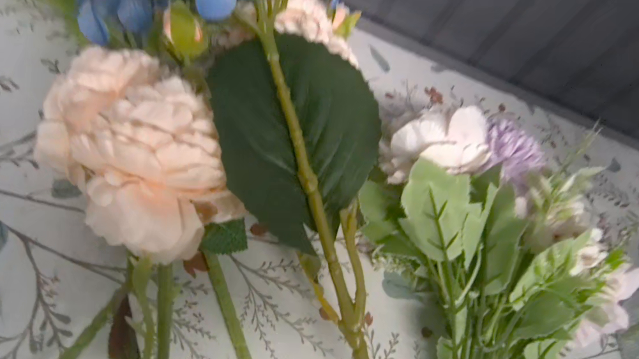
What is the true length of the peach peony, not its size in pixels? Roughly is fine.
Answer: 10 centimeters.
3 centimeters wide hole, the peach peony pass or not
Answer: Nope.
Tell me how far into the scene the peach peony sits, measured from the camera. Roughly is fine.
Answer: 16 centimeters.
